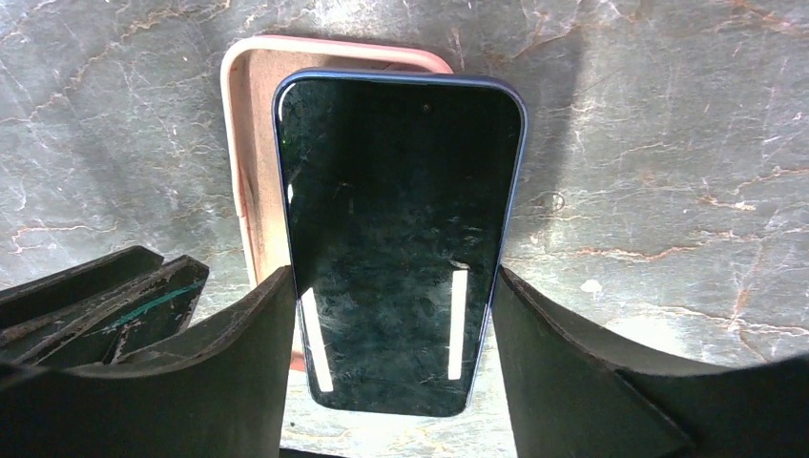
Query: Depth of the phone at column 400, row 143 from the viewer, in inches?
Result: 4.5in.
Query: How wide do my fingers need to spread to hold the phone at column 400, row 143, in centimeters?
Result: 6.8cm.
